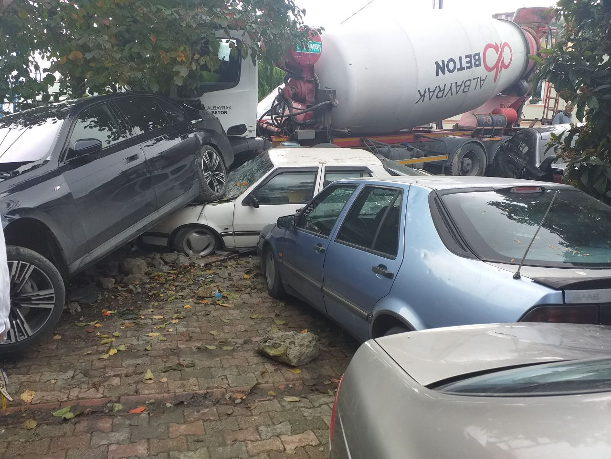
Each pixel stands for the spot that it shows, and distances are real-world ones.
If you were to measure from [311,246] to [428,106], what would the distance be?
7.25m

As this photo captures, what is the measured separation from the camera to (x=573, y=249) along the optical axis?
116 inches

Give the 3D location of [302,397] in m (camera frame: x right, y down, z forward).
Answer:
(-0.02, 1.16, 3.70)

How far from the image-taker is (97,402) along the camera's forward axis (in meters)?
3.48

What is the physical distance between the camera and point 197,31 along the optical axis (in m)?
7.81

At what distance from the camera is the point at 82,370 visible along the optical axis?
398 centimetres

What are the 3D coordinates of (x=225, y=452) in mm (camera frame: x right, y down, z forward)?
(-454, 1257, 3021)

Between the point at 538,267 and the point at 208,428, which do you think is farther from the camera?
the point at 208,428

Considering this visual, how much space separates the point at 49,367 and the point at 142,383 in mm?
808

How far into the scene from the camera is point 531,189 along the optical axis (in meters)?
3.53

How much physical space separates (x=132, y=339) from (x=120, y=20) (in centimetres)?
493

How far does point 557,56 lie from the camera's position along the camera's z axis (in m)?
4.70

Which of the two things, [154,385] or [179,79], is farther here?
[179,79]

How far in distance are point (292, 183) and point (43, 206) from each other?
11.2 feet

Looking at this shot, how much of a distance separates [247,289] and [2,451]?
3313mm

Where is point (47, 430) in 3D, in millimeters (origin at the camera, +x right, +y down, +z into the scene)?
(-1527, 1190, 3174)

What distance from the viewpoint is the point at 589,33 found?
4723 millimetres

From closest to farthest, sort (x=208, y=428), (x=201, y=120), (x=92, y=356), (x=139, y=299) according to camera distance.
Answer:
(x=208, y=428), (x=92, y=356), (x=139, y=299), (x=201, y=120)

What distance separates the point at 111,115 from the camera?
582 centimetres

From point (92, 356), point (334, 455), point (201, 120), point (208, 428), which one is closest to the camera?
point (334, 455)

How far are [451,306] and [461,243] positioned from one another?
41cm

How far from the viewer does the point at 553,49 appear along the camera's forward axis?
4.73 metres

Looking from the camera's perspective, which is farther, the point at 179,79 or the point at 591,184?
the point at 179,79
